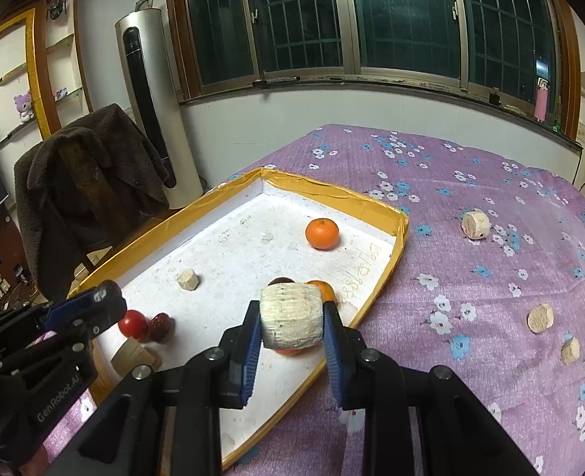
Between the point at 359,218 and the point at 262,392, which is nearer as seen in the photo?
the point at 262,392

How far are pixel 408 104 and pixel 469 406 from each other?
1.275 m

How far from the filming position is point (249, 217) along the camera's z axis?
1.025 feet

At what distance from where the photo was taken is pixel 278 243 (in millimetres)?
269

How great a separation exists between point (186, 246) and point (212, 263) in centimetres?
5.1

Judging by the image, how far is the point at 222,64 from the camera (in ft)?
4.684

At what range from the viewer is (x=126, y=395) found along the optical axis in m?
0.047

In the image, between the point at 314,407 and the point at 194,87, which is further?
the point at 194,87

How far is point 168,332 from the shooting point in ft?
0.619

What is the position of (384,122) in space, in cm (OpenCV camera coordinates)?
(46.9, -59.2, 109.6)

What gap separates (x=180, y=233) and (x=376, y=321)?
0.765 ft

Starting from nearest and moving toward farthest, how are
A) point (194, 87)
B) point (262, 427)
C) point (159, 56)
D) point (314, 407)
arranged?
1. point (262, 427)
2. point (314, 407)
3. point (159, 56)
4. point (194, 87)

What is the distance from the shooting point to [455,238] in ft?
0.815

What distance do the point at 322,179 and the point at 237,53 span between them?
1576mm

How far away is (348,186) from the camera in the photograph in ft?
1.188

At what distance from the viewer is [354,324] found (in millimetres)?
149

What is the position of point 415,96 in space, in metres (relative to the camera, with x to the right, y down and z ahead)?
(0.588, -0.685, 0.932)
